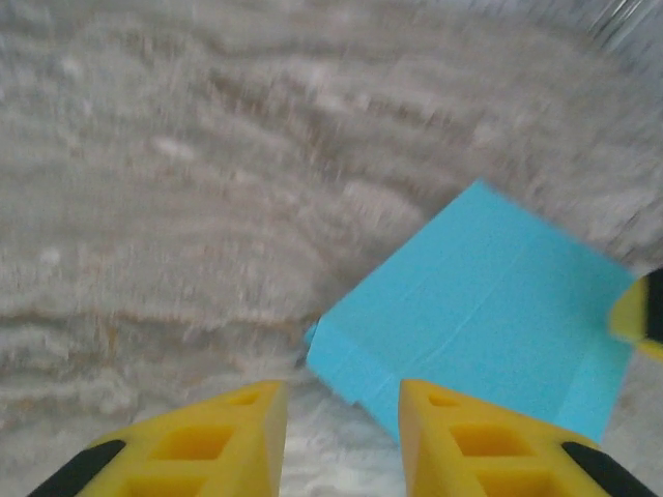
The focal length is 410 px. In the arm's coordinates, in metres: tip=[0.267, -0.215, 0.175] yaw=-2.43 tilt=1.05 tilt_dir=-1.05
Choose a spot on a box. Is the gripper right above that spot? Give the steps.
Box: at (487, 312)
Spot straight below the gripper: (253, 465)
Gap right in the picture ≈ 0.127 m
Gap up in the picture ≈ 0.083 m
Picture right, in the arm's axes = (cos(yaw), sin(yaw)) = (cos(-2.43), sin(-2.43)) = (-0.757, -0.653)
Picture up, in the arm's axes = (-sin(yaw), cos(yaw)) = (0.653, -0.757)
Move = gap right * picture right + gap up * picture up = 0.127 * (-0.757, -0.653) + 0.083 * (0.653, -0.757) = (-0.042, -0.146) m
Target = tip + move = (0.267, -0.215) + (-0.042, -0.146) = (0.225, -0.361) m
Distance to move = sqrt((-0.042)^2 + (-0.146)^2) = 0.152 m
Lined up (within 0.02 m)? 0.152 >= 0.02, so no
